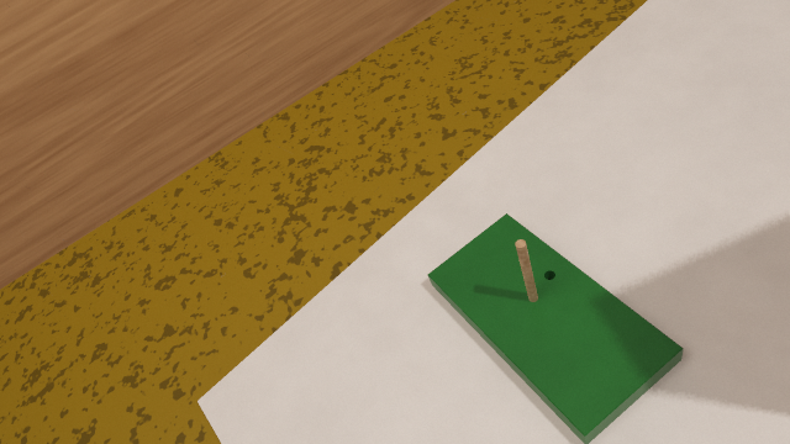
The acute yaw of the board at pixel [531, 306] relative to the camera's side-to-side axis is 56°.
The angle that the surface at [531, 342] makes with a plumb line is 90°.
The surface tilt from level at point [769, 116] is 0°.
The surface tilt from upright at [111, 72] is 0°.
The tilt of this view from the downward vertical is 44°.
